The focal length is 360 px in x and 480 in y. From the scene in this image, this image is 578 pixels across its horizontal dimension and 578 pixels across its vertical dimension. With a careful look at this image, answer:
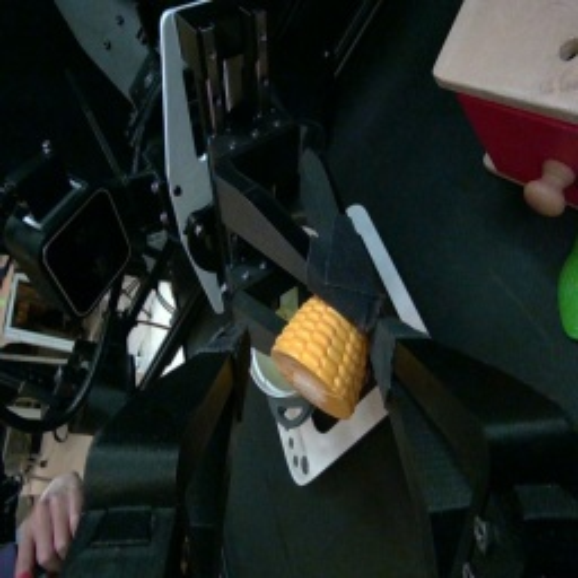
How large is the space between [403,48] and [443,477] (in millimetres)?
456

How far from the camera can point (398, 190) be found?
15.93 inches

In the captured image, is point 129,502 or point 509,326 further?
point 509,326

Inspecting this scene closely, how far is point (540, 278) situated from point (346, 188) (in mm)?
245

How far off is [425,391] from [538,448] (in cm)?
2.7

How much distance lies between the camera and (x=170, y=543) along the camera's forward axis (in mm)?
67

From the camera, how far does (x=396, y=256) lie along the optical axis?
386 millimetres

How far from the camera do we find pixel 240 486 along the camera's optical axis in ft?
1.583

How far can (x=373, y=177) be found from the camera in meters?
0.438

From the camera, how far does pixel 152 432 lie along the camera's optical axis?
0.076 meters

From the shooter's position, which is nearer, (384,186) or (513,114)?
(513,114)

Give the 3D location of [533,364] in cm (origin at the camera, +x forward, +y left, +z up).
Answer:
(26.9, -18.8, -4.3)

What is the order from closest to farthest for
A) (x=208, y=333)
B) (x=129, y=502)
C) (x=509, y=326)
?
1. (x=129, y=502)
2. (x=509, y=326)
3. (x=208, y=333)

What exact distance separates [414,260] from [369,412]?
126 mm

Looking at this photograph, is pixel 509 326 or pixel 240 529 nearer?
pixel 509 326

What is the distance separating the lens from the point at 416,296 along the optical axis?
1.167 ft

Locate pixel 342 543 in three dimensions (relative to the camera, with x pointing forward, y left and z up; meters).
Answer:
(0.351, -0.053, -0.189)

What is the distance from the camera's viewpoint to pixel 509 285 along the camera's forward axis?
0.296m

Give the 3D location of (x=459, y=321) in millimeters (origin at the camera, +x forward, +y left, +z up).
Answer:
(319, -155, -21)

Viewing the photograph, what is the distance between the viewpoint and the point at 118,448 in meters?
0.073

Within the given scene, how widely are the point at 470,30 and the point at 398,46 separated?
0.247m

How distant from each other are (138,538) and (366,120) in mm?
471

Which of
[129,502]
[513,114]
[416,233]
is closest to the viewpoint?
[129,502]
